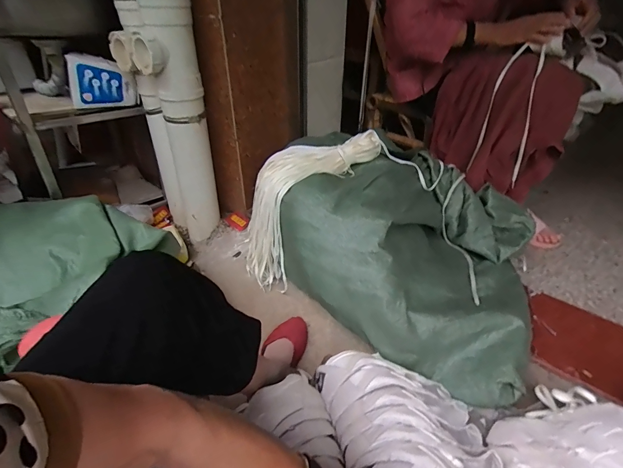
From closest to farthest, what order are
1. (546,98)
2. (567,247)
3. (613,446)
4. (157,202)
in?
(613,446), (546,98), (567,247), (157,202)

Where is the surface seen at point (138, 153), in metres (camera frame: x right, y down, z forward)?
(-0.622, -0.289, 1.245)

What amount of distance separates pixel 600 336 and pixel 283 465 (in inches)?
31.06

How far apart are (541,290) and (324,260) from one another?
571 millimetres

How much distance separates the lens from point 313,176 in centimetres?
75.3

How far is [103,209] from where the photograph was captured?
0.839m

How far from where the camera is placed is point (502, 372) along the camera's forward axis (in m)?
0.598

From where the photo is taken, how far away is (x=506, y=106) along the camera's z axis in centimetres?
89.4

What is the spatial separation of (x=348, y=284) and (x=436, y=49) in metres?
0.740

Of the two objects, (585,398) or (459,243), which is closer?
(585,398)

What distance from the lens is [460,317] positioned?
67.1 centimetres

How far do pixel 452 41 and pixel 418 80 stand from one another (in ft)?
0.548

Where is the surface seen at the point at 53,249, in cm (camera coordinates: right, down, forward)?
(-57.3, 3.4, 77.2)

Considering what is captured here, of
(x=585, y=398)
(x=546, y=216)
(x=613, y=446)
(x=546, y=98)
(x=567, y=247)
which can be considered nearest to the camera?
(x=613, y=446)

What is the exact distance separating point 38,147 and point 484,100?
1223 mm

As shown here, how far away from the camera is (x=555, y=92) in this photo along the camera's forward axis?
2.855 ft

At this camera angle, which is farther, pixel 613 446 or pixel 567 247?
pixel 567 247

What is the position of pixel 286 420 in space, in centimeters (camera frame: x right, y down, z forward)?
(-3.9, 28.8, 53.6)

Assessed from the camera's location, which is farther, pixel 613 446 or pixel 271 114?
pixel 271 114

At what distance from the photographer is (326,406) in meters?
0.595

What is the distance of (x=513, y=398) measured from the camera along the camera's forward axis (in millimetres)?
594

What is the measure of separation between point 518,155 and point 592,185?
1.781ft

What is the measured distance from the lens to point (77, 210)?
0.818m
